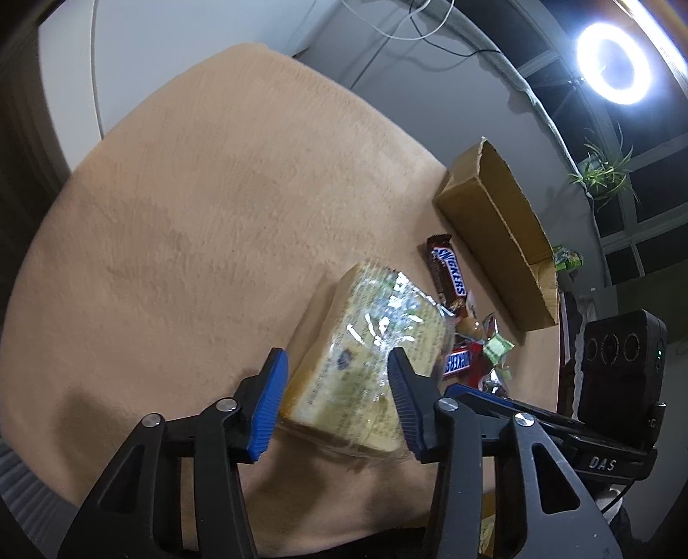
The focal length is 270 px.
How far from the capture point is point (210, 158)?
0.500 ft

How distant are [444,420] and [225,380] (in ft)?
0.371

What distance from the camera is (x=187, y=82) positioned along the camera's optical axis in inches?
5.92

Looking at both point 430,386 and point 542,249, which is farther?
point 542,249

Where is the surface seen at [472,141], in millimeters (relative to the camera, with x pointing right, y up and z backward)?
(384, 415, -606)

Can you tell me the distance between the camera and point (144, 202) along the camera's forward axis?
123 mm

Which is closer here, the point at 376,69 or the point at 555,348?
the point at 555,348

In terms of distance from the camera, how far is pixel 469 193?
0.237m

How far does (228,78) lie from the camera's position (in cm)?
17.3

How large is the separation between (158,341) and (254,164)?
0.135m

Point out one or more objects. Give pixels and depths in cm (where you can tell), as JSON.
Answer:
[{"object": "open cardboard box", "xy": [494, 223], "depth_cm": 23.9}, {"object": "plant", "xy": [602, 172]}, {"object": "ring light", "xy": [612, 62]}, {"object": "tan cloth", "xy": [193, 214], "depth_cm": 14.0}]

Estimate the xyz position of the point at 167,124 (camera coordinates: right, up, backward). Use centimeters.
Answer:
(-12.6, 11.9, -13.7)

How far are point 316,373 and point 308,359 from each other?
1.2cm

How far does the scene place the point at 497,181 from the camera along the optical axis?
0.342m

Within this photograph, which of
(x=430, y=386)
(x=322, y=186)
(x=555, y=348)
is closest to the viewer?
(x=430, y=386)

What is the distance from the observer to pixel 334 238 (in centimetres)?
19.2

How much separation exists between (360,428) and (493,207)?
0.774 feet

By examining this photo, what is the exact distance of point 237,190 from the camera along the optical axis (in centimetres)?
15.9
